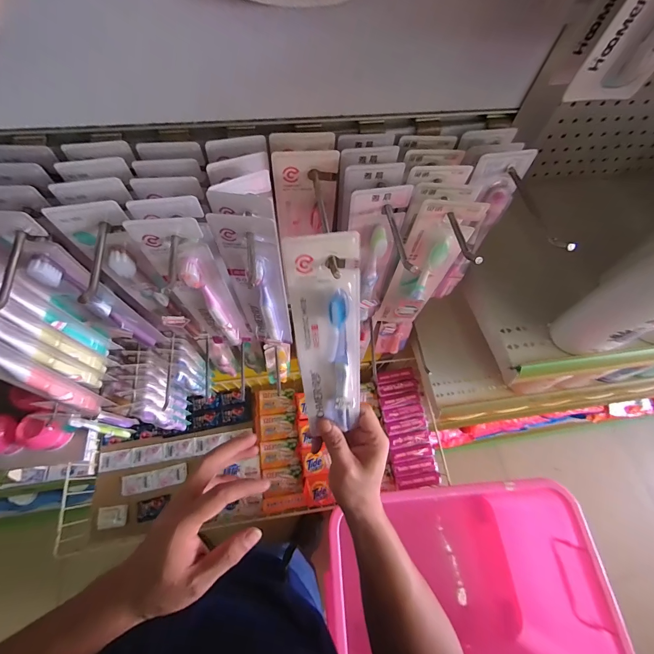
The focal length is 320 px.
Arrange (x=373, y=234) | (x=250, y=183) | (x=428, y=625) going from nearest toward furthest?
1. (x=250, y=183)
2. (x=373, y=234)
3. (x=428, y=625)

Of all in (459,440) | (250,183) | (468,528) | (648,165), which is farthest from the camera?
(459,440)

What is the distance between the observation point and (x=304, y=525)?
4.066 ft

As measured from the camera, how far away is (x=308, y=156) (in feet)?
0.884

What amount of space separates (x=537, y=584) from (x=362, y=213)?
996 millimetres

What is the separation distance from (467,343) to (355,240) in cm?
58.6

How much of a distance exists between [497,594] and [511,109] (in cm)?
114.5

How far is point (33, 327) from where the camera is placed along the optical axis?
30.8 centimetres

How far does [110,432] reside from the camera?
0.607 m

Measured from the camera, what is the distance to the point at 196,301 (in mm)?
335

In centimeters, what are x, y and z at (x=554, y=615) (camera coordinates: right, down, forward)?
(51.4, 65.3, 71.5)

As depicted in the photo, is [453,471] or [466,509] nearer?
[466,509]

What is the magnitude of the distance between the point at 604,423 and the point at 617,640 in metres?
1.067

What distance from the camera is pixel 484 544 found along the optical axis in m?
0.939

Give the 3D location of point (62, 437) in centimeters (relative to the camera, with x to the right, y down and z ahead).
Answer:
(-50.5, 21.2, 60.4)

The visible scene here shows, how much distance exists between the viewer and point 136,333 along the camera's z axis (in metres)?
0.393

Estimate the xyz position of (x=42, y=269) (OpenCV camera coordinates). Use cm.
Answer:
(-23.5, -4.8, 26.2)

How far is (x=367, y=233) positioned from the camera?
0.300 m

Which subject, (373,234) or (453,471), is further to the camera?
(453,471)

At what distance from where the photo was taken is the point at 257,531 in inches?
11.45

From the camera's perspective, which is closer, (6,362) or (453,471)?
(6,362)

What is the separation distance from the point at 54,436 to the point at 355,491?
0.597 m

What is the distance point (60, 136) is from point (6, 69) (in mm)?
47
